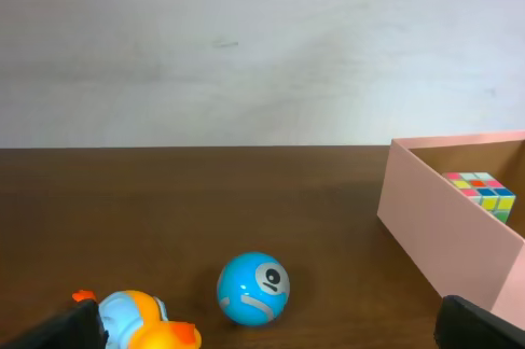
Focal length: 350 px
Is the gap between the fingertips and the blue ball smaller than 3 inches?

Nope

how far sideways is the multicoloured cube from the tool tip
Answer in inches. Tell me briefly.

Maybe 8.9 inches to the right.

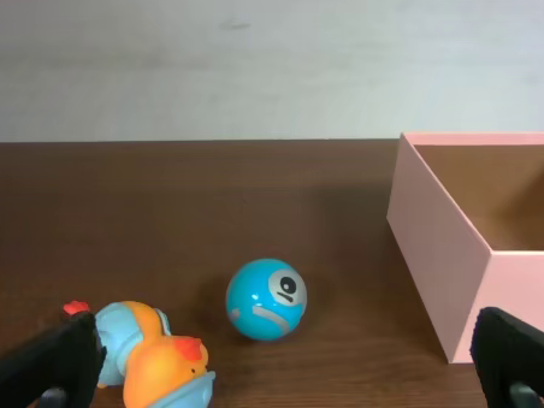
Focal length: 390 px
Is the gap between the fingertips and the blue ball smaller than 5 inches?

Nope

